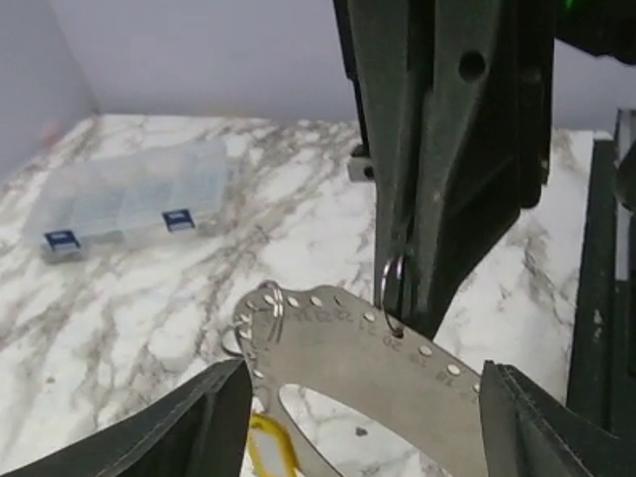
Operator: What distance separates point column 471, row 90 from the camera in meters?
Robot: ~0.187 metres.
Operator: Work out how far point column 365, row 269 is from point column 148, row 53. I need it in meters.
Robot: ~0.516 metres.
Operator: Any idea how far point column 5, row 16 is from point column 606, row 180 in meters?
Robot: ~0.755 metres.
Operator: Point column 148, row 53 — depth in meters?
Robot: ~0.924 metres.
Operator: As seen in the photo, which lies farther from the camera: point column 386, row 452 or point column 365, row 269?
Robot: Point column 365, row 269.
